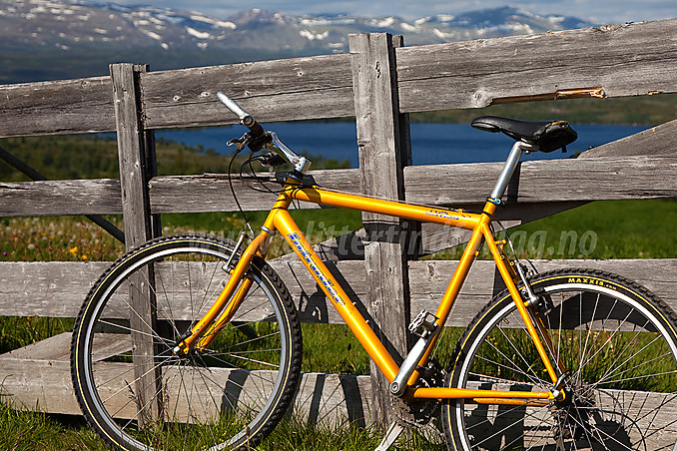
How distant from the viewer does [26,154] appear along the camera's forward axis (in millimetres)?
56621

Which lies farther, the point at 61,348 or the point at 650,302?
the point at 61,348

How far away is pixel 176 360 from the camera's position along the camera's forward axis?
4.66 metres

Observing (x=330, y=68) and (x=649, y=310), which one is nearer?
(x=649, y=310)

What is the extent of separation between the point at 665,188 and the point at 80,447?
11.5ft

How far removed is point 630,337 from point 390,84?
270 cm

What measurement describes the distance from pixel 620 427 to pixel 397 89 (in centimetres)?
214

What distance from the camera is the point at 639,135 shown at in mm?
3662

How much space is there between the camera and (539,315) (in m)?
3.48

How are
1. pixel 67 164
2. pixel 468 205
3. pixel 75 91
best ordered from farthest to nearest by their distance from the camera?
pixel 67 164 → pixel 75 91 → pixel 468 205

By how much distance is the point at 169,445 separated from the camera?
4.06 metres

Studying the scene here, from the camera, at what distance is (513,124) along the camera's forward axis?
356 cm

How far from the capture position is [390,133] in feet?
13.1

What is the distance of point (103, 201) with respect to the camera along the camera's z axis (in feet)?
15.6

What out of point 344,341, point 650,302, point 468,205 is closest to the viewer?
point 650,302

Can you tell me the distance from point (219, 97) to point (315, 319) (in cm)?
140

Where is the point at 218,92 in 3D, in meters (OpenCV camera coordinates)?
(-0.64, -0.71, 4.00)

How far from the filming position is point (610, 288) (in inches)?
133

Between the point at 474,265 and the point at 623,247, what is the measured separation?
6001 mm

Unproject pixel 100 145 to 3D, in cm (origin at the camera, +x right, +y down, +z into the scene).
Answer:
(-2010, -679, 6339)

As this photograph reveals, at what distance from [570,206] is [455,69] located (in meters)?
0.94

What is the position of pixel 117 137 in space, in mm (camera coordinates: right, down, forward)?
(-1388, -555, 4711)

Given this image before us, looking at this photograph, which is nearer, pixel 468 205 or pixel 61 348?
pixel 468 205
